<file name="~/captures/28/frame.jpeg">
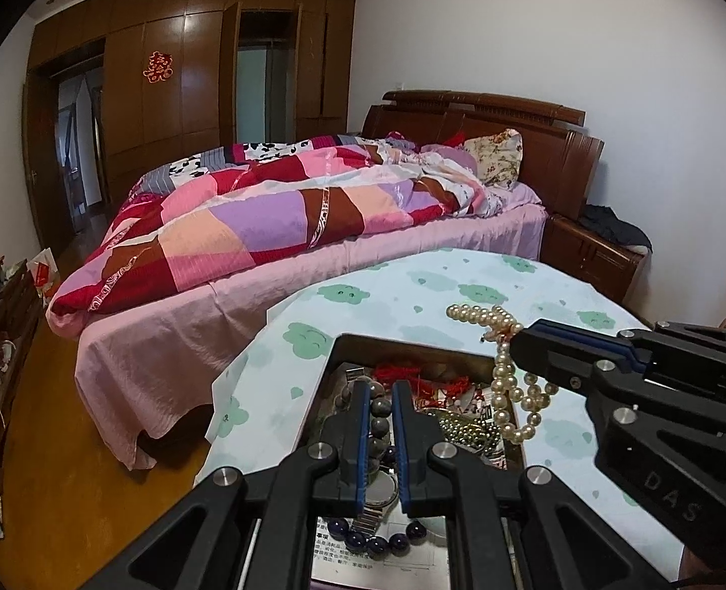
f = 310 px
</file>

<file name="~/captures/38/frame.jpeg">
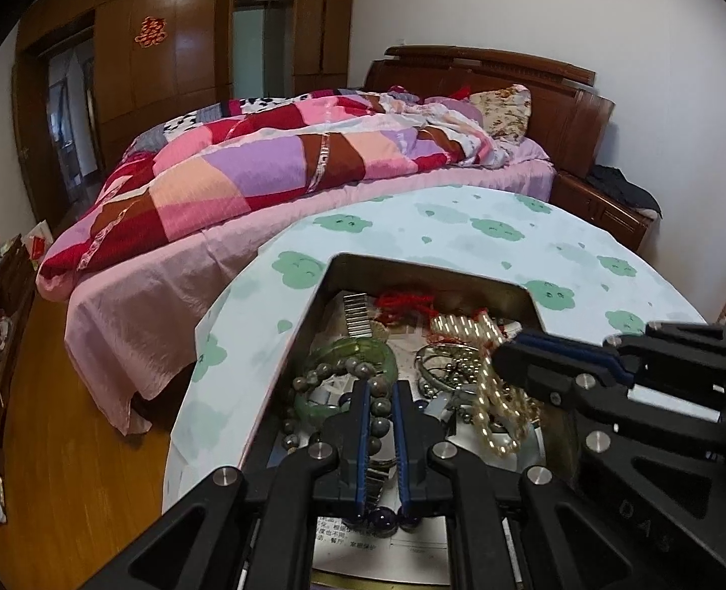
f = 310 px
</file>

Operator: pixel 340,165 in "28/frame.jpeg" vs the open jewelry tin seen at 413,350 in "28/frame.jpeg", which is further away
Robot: pixel 340,165 in "28/frame.jpeg"
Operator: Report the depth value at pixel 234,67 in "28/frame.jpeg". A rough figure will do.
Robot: approximately 80 inches
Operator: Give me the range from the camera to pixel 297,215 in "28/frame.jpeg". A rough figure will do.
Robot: approximately 32 inches
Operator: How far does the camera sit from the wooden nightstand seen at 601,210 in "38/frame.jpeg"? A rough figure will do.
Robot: approximately 42 inches
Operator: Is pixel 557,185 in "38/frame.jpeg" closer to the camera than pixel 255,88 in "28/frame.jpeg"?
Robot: yep
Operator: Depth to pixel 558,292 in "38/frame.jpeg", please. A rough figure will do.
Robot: approximately 11 inches
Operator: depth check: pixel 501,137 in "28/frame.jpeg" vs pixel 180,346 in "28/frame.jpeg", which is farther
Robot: pixel 501,137 in "28/frame.jpeg"
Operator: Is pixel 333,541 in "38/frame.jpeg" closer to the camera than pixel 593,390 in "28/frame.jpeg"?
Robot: nope
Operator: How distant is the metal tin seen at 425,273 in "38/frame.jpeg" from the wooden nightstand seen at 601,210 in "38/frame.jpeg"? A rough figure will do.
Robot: approximately 55 inches
